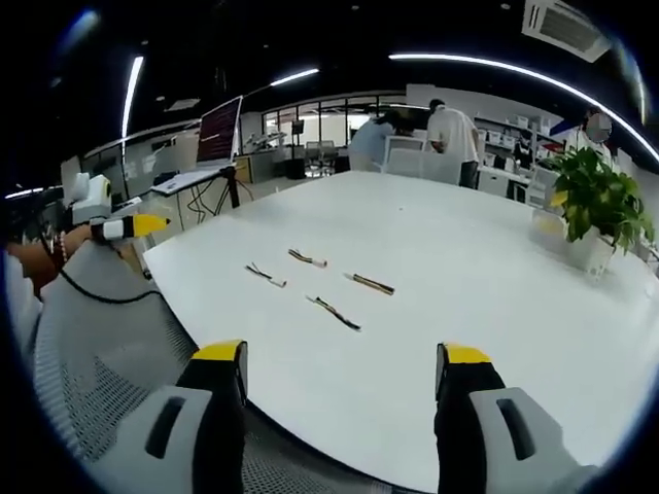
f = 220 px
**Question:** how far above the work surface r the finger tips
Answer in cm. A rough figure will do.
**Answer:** 10

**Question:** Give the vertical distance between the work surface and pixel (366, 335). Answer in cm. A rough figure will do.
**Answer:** 0

